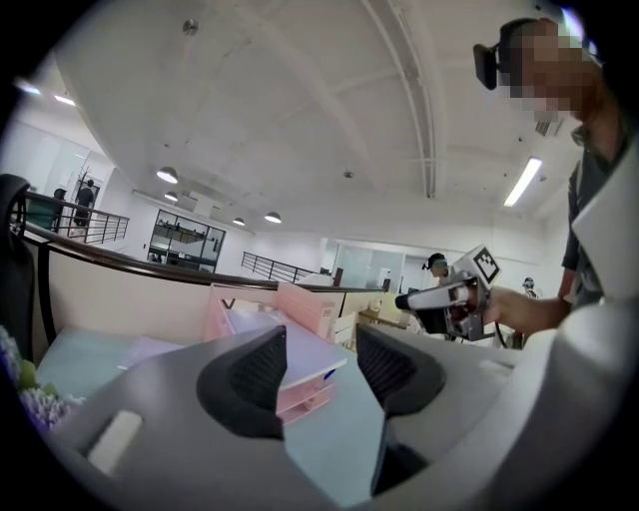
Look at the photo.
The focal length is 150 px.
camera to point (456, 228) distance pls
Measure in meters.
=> 2.767 meters
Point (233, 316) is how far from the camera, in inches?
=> 12.2 inches
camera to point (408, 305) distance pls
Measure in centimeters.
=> 20.4 centimeters
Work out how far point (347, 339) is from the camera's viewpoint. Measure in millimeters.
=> 1177 millimeters
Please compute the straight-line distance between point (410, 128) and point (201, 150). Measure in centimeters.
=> 502.1 centimeters
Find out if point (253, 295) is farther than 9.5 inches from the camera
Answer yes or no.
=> Yes
